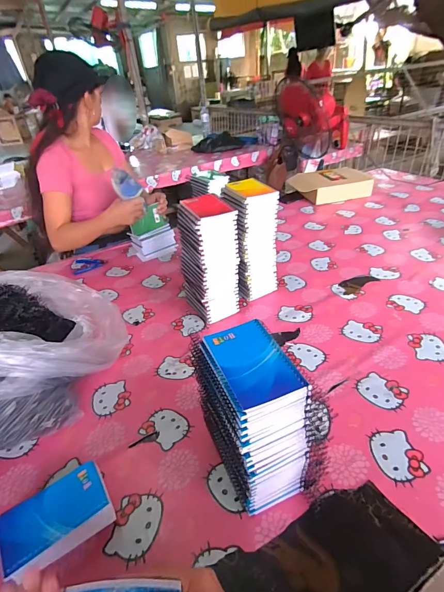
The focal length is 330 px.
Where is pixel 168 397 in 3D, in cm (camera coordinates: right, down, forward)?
(-10.5, 20.0, 65.7)

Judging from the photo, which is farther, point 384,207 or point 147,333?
point 384,207

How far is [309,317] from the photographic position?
0.821 meters

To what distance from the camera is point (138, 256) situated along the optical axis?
1201mm

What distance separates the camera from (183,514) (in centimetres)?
48.3

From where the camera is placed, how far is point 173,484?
0.520 meters

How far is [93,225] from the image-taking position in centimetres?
107.3

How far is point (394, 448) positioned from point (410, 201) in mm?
1225

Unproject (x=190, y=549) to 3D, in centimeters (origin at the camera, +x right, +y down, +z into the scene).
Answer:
(-4.2, 34.0, 44.6)

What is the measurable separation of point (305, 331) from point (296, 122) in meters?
1.542

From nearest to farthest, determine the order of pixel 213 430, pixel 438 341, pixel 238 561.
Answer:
pixel 238 561 < pixel 213 430 < pixel 438 341

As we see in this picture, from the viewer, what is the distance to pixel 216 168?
2.422 metres

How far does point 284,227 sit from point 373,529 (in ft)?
3.434

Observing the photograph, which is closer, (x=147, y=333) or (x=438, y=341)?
(x=438, y=341)

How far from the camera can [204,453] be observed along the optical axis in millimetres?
552

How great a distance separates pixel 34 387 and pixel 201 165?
6.851ft

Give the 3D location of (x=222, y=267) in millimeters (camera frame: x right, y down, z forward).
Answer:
(2, -65, 752)

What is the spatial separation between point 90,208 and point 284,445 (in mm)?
1130

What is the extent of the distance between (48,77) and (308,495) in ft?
4.663

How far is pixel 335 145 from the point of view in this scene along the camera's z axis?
82.60 inches

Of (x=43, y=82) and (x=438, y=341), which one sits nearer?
(x=438, y=341)

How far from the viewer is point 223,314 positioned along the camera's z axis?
2.751 feet

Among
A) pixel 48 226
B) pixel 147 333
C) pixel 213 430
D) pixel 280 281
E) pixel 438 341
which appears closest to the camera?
pixel 213 430
